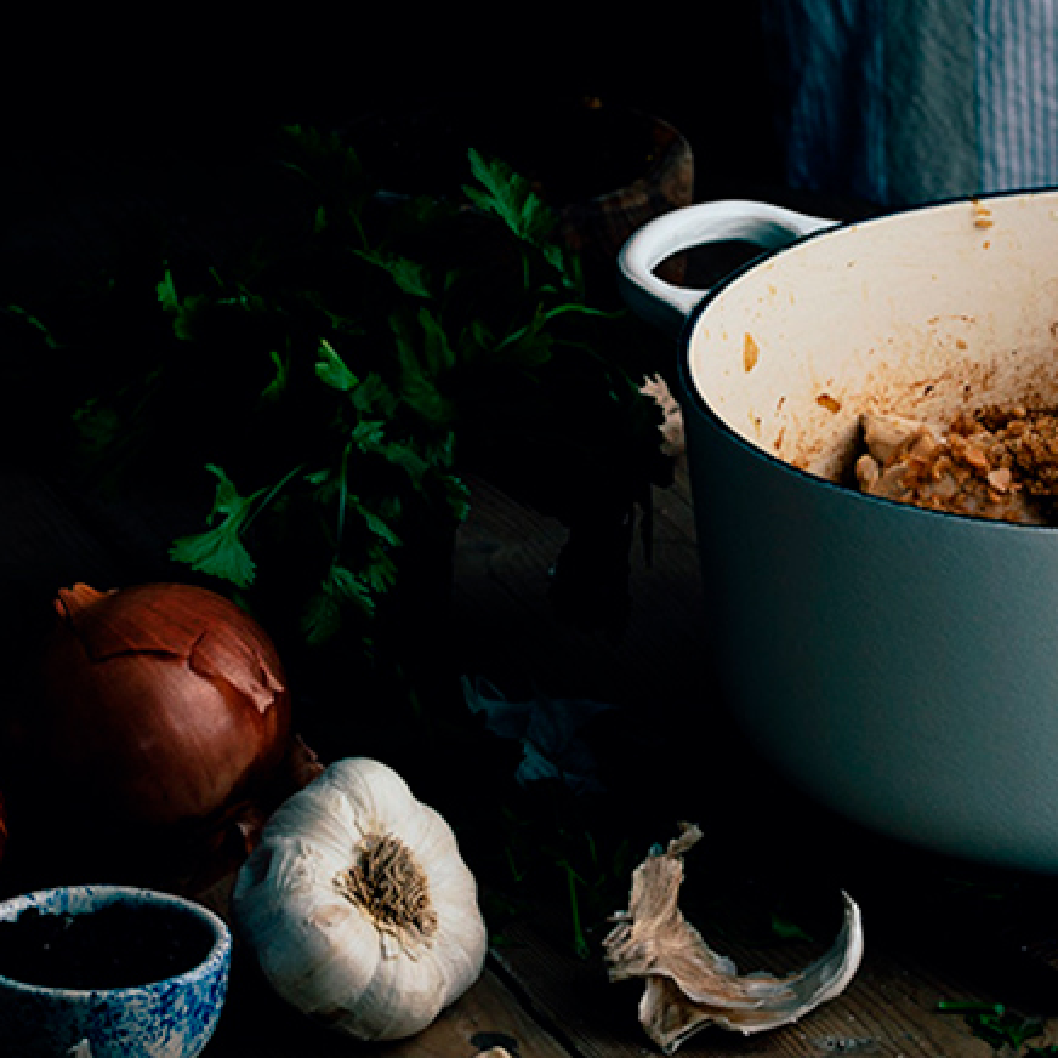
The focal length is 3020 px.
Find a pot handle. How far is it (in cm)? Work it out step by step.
Position in the image: (690, 236)
Opposite edges: (622, 287), (835, 222)
Span in the image = sqrt((835 - 622)^2 + (287 - 222)^2) = 223 px
Real span: about 6.4 cm
Distance = focal length * real span / span in the image = 3020 * 6.4 / 223 = 86.7 cm
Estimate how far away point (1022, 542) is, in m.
0.701
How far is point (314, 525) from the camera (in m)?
0.819
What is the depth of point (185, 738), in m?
0.787
